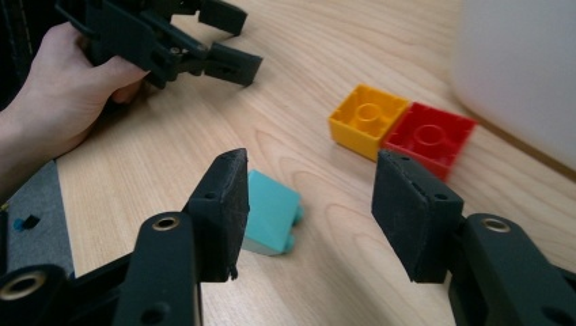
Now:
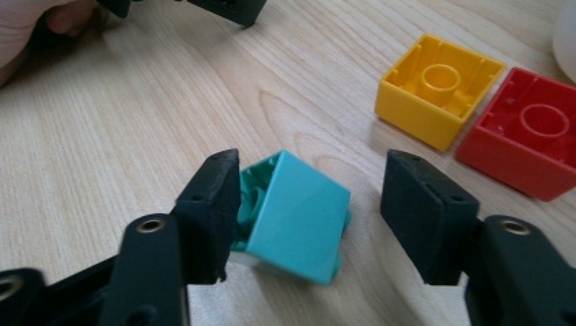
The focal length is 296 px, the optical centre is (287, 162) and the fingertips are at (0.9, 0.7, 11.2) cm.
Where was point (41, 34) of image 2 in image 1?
[107, 105]
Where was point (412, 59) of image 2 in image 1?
[350, 101]
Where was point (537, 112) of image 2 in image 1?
[425, 129]
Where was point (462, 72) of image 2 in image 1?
[382, 107]
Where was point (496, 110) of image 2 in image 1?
[399, 131]
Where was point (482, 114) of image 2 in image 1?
[388, 134]
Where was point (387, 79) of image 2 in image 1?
[332, 117]
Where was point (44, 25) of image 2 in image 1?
[110, 99]
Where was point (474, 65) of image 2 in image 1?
[389, 102]
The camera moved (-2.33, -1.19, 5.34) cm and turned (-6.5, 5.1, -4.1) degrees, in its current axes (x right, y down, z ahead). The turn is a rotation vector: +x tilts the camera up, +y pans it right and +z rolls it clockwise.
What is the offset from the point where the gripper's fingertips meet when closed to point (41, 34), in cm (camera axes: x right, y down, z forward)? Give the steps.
Same point in image 1: (107, 105)
Lens distortion: small
With the camera's turn undone = (107, 105) rotated by (6.5, -5.1, 4.1) degrees = (68, 49)
Parallax in x = 68 − 41 = 27 px
Pixels from centre = 68 − 287 = -219 px
Depth = (focal length × move right − pixels from centre × move ahead) / parallax = (296 × (-2.33) − (-219) × 5.34) / 27 = (-689.68 − (-1169.46)) / 27 = 479.78 / 27 = 17.8 cm
Right of the camera = (x − centre x) × depth / focal length = (41 − 287) × 17.8 / 296 = -14.8 cm
Down from the camera = (y − centre y) × depth / focal length = (34 − 162) × 17.8 / 296 = -7.7 cm
Offset = (right, down, depth) − fingertips = (-14.8, -7.7, 17.8) − (0.9, 0.7, 11.2) = (-15.7, -8.4, 6.6) cm
If I closed now, would that point be between the fingertips? no
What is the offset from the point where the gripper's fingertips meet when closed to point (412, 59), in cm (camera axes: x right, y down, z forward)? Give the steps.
Same point in image 1: (350, 101)
Lens distortion: small
With the camera's turn undone = (350, 101) rotated by (6.5, -5.1, 4.1) degrees = (330, 70)
Parallax in x = 330 − 412 = -82 px
Pixels from centre = 330 − 287 = 43 px
Depth = (focal length × move right − pixels from centre × move ahead) / parallax = (296 × (-2.33) − 43 × 5.34) / (-82) = (-689.68 − 229.62) / (-82) = -919.3 / (-82) = 11.2 cm
Right of the camera = (x − centre x) × depth / focal length = (412 − 287) × 11.2 / 296 = 4.7 cm
Down from the camera = (y − centre y) × depth / focal length = (59 − 162) × 11.2 / 296 = -3.9 cm
Offset = (right, down, depth) − fingertips = (4.7, -3.9, 11.2) − (0.9, 0.7, 11.2) = (3.8, -4.6, 0.0) cm
If I closed now, would that point be between the fingertips? no
